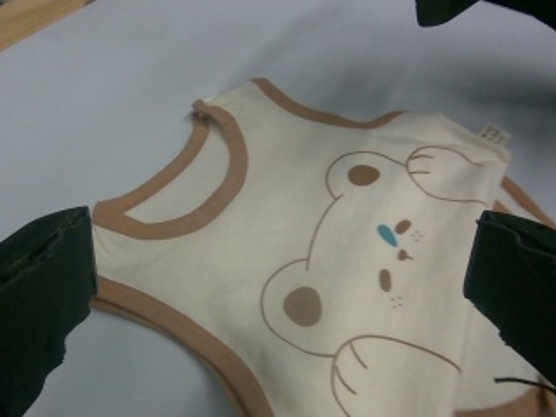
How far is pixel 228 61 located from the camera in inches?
13.10

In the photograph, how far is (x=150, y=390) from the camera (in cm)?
17.6

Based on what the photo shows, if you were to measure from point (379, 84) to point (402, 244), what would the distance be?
0.168m

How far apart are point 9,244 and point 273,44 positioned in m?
0.337

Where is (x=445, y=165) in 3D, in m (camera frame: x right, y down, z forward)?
(0.125, -0.032, 0.295)

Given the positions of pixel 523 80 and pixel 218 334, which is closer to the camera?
pixel 218 334

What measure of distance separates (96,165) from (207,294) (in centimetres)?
12.0

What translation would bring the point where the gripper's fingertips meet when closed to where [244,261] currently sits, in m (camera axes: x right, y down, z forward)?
(-0.021, 0.025, 0.110)

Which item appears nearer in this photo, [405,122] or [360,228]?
[360,228]

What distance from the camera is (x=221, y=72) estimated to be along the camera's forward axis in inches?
12.70

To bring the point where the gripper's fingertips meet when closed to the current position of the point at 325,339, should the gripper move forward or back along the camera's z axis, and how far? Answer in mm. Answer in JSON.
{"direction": "forward", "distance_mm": 91}

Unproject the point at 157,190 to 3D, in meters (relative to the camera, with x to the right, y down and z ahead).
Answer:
(-0.080, -0.012, 0.242)

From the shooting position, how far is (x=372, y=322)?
0.704 feet

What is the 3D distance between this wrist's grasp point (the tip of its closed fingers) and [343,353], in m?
0.118

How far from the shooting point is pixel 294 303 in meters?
0.213

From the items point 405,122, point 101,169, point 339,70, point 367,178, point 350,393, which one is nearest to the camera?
point 350,393

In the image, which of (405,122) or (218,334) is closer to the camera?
(218,334)

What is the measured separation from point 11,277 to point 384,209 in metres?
0.233

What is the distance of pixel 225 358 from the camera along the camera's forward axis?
7.38 inches

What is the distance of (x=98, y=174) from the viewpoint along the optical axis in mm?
242

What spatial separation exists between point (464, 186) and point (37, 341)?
0.287m

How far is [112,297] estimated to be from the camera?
0.633 feet

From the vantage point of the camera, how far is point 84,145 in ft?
0.833

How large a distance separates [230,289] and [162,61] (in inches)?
8.58

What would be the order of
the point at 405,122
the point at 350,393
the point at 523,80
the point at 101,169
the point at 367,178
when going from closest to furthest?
the point at 350,393
the point at 101,169
the point at 367,178
the point at 405,122
the point at 523,80

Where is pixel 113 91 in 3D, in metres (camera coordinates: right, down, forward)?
(-0.132, -0.094, 0.290)

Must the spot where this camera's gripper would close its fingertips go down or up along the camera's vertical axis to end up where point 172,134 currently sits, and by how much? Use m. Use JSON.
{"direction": "up", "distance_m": 0.061}
